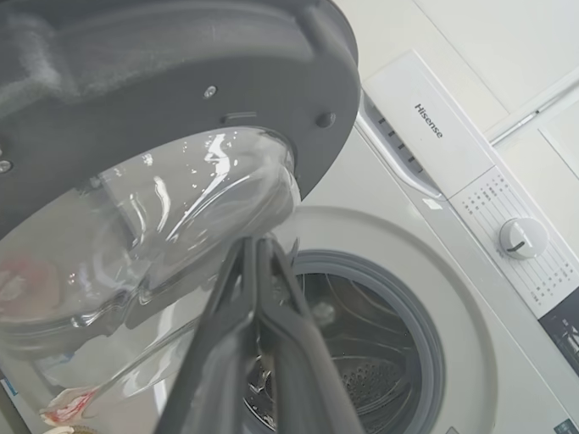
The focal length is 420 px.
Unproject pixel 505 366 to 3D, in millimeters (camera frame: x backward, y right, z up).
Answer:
(-519, 246, -171)

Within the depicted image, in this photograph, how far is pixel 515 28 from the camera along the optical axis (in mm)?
852

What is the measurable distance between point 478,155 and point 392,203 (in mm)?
112

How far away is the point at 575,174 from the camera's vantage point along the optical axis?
34.11 inches

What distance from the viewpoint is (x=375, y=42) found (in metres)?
0.891

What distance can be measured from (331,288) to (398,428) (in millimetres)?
184

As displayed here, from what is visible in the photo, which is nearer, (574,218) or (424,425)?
(424,425)

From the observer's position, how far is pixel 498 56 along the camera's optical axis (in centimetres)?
86.2

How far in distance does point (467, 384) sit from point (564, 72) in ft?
2.192

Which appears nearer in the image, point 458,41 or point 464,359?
point 464,359

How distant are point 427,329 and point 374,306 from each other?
67 millimetres

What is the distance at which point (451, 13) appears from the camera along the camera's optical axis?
0.865 m

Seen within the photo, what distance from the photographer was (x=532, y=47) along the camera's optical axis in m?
0.852

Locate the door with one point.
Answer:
[45,92]

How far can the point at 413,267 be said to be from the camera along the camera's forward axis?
540 millimetres

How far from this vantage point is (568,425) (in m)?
0.505

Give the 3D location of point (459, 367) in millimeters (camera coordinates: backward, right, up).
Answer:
(-536, 201, -178)
